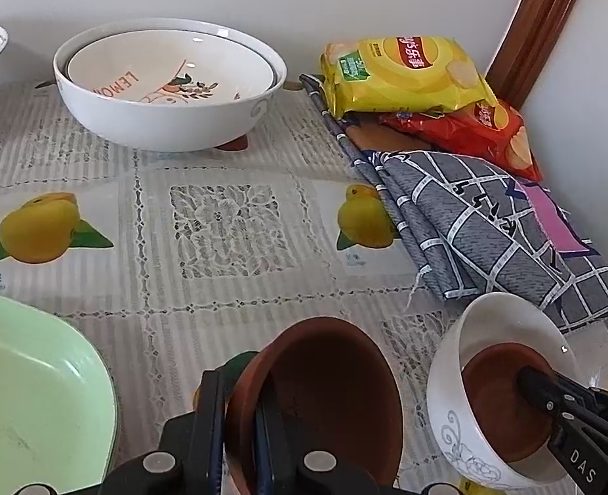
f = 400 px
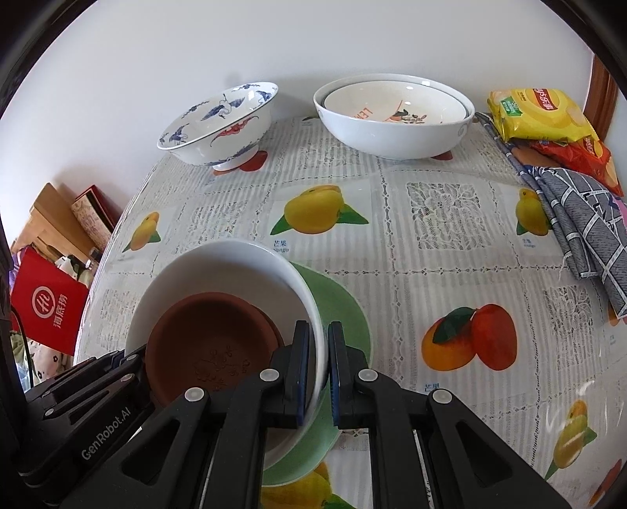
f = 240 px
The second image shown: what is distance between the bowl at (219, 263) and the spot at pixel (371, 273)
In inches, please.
roughly 4.5 inches

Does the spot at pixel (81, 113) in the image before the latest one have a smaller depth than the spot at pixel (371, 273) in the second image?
nope

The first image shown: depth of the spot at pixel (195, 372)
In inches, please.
roughly 8.0 inches

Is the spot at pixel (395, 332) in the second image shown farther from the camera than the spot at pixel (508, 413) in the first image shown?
nope

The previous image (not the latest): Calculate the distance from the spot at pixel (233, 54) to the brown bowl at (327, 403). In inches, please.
roughly 13.6 inches

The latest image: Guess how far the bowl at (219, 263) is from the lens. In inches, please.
roughly 5.1 inches

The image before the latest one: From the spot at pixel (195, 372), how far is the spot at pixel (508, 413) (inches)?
roughly 7.3 inches

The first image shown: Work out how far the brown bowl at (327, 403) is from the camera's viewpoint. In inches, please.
roughly 5.1 inches

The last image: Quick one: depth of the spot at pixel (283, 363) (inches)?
roughly 3.5 inches

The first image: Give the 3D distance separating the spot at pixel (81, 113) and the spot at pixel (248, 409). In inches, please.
roughly 10.0 inches

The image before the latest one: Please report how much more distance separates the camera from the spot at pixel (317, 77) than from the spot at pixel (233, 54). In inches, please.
roughly 3.6 inches

